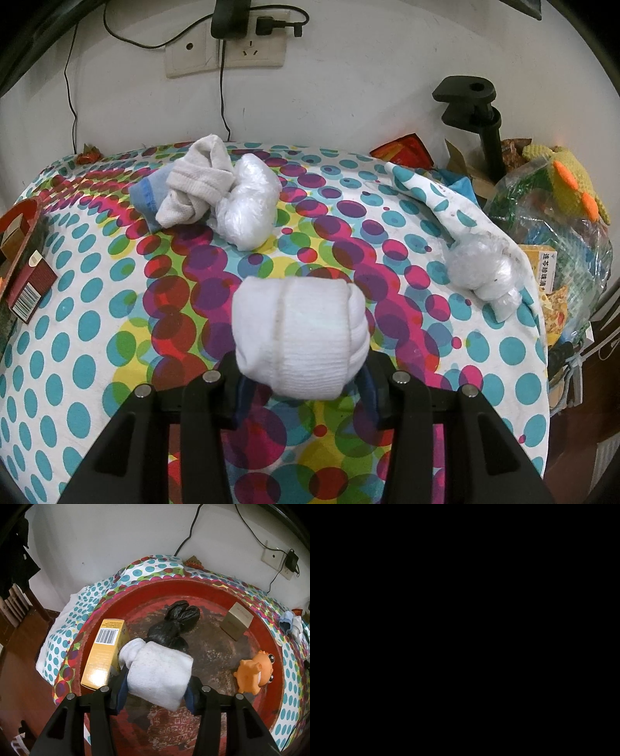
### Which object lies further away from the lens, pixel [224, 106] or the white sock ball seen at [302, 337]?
pixel [224, 106]

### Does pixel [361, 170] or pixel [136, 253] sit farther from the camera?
pixel [361, 170]

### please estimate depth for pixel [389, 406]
0.066 meters

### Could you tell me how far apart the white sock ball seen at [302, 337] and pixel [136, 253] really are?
0.166 meters

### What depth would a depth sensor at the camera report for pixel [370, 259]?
0.174 meters

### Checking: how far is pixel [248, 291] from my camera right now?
0.082 meters

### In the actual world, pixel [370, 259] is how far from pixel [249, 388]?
0.127 meters

